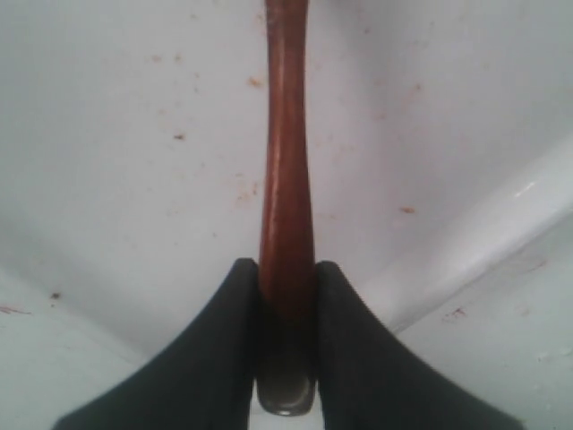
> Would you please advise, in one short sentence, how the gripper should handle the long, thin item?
Please keep a firm, steady grip across its narrow width so that it doesn't slip or twist.
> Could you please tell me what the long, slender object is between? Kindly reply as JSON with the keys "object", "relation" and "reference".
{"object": "long, slender object", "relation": "between", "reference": "dark gripper fingers"}
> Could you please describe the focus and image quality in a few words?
Soft and slightly blurry.
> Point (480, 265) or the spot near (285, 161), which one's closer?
the spot near (285, 161)
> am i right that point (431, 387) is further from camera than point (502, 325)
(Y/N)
N
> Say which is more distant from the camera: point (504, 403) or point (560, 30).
point (504, 403)
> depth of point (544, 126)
approximately 13.7 cm
